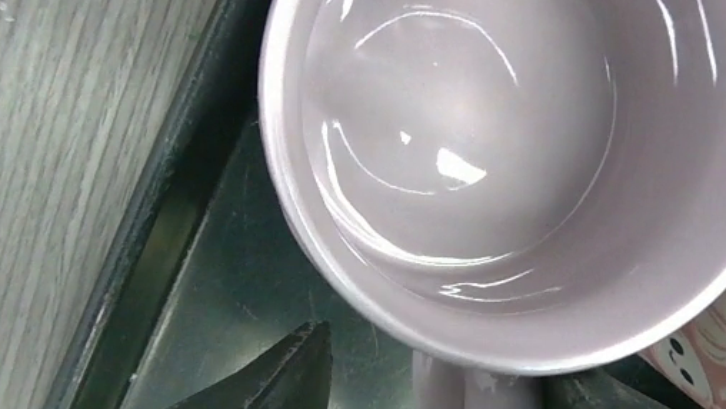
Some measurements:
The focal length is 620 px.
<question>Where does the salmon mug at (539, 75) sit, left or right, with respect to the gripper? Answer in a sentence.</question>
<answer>To reach the salmon mug at (539, 75), the hand has to go right.</answer>
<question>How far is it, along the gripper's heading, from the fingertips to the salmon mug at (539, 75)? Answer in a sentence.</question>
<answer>To be level with the salmon mug at (539, 75), the gripper must still advance 2.0 inches.</answer>
